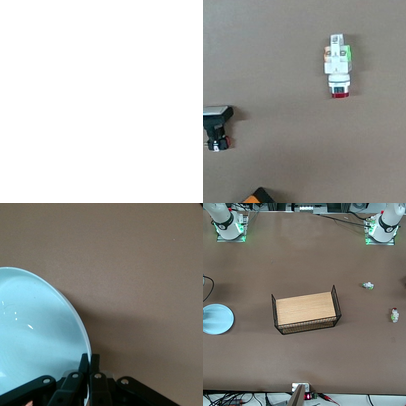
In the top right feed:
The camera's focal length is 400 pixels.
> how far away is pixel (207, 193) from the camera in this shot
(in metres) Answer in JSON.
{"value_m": 0.628}
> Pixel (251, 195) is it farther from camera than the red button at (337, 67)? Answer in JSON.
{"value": true}
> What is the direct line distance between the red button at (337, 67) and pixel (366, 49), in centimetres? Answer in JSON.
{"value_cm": 5.5}
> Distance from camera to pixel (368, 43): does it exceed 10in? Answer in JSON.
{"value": true}
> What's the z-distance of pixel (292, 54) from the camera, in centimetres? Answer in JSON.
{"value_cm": 55.1}
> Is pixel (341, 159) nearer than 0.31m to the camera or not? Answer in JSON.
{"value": false}
